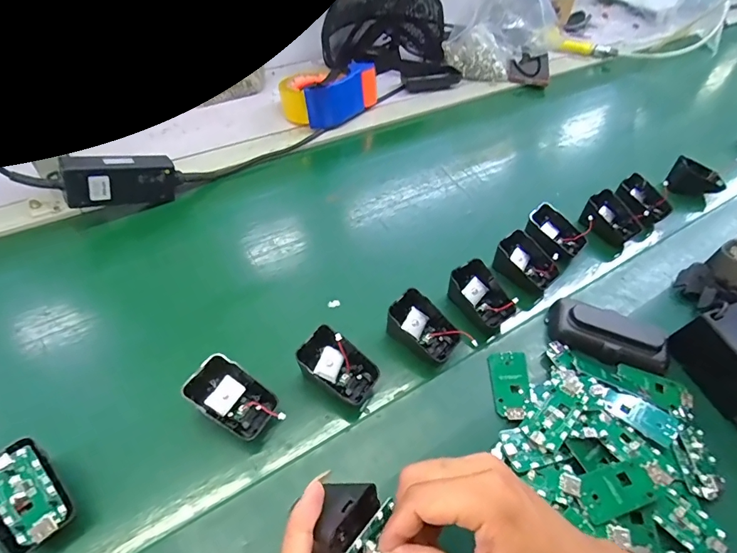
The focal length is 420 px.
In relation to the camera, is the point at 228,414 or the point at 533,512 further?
the point at 228,414

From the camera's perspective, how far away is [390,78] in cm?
76.7

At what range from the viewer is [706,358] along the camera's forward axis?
0.38 m

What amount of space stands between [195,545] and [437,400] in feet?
0.68

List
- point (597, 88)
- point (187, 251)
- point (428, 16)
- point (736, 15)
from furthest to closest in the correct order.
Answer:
point (736, 15) > point (597, 88) > point (428, 16) > point (187, 251)

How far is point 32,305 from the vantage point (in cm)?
50.1

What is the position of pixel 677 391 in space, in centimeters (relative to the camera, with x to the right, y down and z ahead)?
(27.9, 10.4, 37.6)

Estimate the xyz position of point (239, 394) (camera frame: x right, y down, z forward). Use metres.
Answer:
(-0.108, 0.098, 0.348)

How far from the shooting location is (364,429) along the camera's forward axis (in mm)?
343

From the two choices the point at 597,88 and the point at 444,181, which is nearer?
the point at 444,181

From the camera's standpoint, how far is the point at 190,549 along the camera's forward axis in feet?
0.92

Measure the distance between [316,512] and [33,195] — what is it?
1.762 ft

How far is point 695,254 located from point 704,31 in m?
0.80

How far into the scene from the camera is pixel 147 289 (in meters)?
0.59

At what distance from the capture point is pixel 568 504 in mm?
306

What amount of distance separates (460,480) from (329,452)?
14.0cm

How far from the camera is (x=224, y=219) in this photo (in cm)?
64.8

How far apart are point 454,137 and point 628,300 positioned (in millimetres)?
578

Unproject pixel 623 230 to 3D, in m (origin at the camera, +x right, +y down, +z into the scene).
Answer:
(0.316, -0.057, 0.514)

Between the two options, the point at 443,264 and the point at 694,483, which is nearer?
the point at 694,483

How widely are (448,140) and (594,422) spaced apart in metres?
0.71

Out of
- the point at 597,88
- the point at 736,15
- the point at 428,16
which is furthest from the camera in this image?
the point at 736,15

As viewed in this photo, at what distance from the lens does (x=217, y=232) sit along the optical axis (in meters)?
0.65
